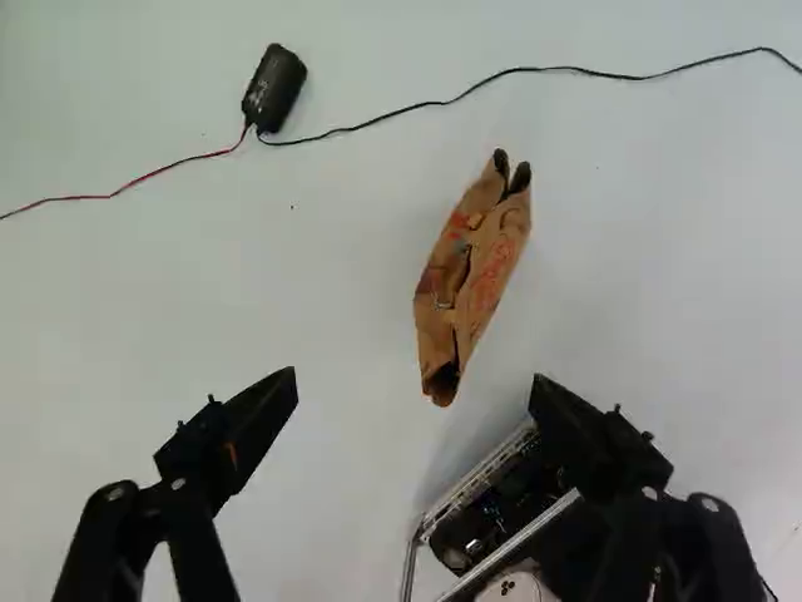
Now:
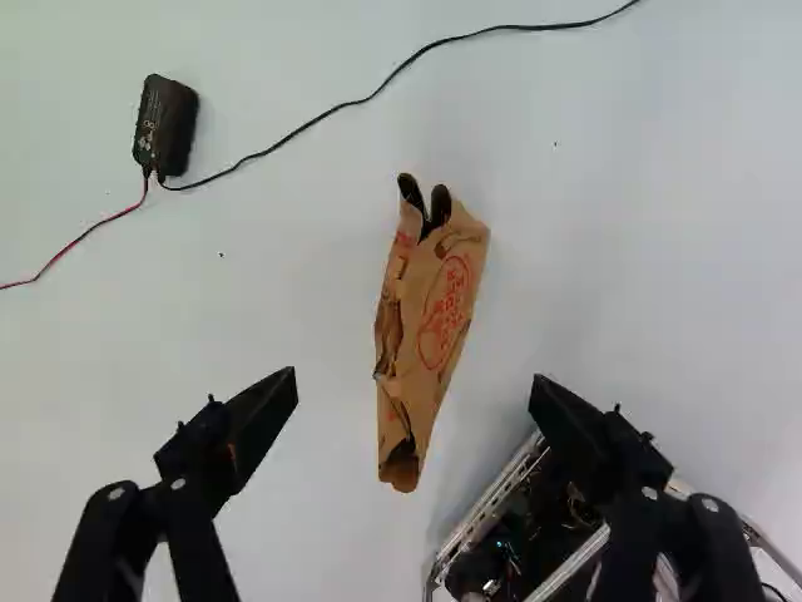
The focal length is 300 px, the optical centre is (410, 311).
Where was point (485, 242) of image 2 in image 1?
[525, 237]
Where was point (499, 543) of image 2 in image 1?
[486, 509]
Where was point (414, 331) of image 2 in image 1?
[472, 279]
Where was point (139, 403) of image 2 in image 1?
[179, 326]
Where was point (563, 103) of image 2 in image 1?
[609, 138]
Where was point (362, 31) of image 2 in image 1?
[457, 48]
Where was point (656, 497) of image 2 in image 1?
on the gripper
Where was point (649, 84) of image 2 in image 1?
[681, 136]
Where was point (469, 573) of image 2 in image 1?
[454, 533]
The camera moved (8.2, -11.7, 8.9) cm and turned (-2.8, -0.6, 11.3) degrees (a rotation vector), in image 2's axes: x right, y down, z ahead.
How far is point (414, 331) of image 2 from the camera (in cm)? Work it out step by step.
Match in image 1: (472, 279)
Lens distortion: small
With the camera's turn undone = (472, 279) rotated by (2.8, 0.6, -11.3) degrees = (467, 252)
Shift in y = 252 - 331 = -79 px
Pixels from centre = 252 - 311 = -59 px
Depth = (focal length * move down - pixels from centre * move ahead) / shift = (300 * (-11.7) - (-59) * 8.9) / (-79) = (-3510 - (-525.1)) / (-79) = -2984.9 / (-79) = 37.8 cm
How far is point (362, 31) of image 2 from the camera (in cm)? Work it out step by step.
Match in image 1: (457, 48)
Lens distortion: small
With the camera's turn undone = (457, 48) rotated by (2.8, 0.6, -11.3) degrees = (406, 16)
Shift in x = 406 - 362 = 44 px
Pixels from centre = 406 - 410 = -4 px
Depth = (focal length * move right - pixels from centre * move ahead) / shift = (300 * 8.2 - (-4) * 8.9) / 44 = (2460 - (-35.6)) / 44 = 2495.6 / 44 = 56.7 cm
